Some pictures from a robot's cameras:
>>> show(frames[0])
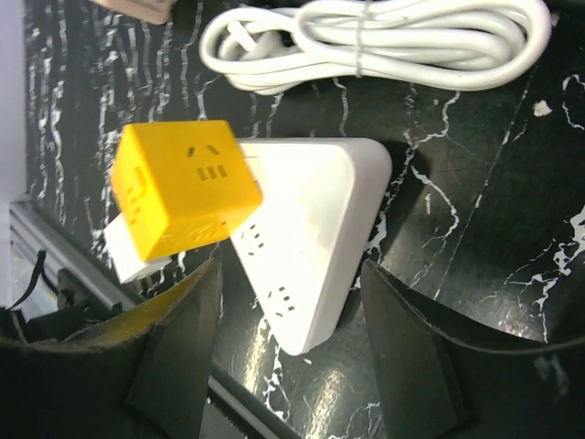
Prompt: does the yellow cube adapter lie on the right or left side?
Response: left

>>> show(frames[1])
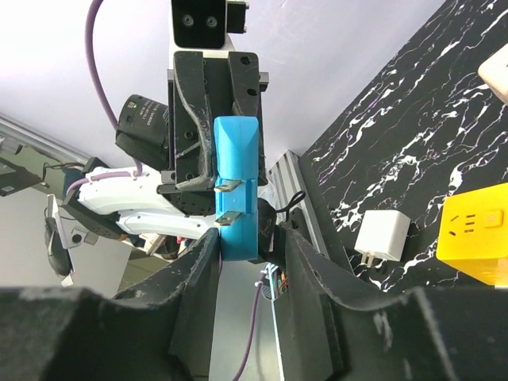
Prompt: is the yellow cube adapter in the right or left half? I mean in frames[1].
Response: right

